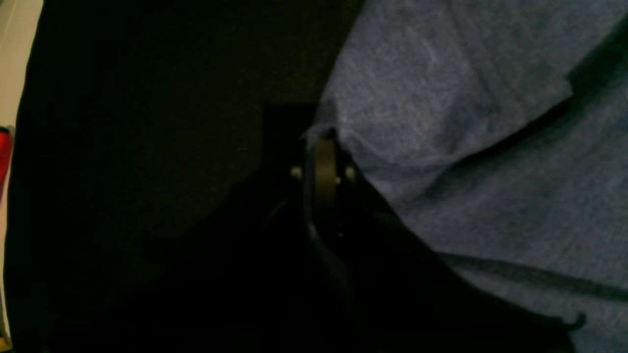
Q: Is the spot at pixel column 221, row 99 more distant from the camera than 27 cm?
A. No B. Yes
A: A
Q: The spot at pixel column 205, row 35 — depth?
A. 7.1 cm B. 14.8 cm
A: B
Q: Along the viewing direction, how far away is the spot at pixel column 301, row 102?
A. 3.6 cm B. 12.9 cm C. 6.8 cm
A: B
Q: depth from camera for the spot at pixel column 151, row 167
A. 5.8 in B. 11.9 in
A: A
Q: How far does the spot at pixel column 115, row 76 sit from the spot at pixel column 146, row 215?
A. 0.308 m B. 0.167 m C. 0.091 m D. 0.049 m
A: C
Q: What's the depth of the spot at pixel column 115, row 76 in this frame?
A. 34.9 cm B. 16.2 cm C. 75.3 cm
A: B
